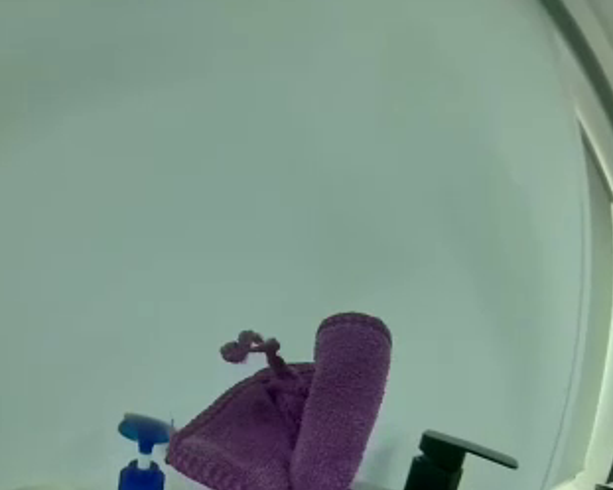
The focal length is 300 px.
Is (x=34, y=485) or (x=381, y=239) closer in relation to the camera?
(x=34, y=485)

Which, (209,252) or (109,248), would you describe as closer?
(109,248)

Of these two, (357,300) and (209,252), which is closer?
(209,252)

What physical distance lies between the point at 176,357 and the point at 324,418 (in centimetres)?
16.5

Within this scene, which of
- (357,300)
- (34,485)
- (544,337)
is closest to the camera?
(34,485)

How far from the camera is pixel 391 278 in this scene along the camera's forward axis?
322 mm

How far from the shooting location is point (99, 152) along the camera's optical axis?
0.681 feet

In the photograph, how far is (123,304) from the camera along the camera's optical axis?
0.636 ft

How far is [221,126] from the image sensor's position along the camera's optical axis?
10.24 inches

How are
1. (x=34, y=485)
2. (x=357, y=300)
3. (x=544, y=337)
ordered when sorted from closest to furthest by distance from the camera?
(x=34, y=485)
(x=357, y=300)
(x=544, y=337)

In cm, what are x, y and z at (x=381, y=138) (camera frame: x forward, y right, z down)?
(35.0, 8.5, -12.5)

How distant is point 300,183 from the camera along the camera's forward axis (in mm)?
286

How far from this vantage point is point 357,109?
0.342 m

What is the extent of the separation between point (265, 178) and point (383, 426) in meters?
0.287

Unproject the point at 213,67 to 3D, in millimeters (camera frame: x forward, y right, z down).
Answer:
(268, -82, -169)

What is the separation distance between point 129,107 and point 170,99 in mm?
35

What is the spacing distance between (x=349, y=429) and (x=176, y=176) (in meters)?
0.225

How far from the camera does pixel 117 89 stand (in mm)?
223

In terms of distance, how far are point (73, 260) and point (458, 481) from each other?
39.3 cm

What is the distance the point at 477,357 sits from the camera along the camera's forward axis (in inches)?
15.12

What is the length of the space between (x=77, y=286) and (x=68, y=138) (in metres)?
0.117

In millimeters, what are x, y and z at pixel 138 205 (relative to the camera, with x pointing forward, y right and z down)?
(215, -126, -35)

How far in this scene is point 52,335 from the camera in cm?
16.4
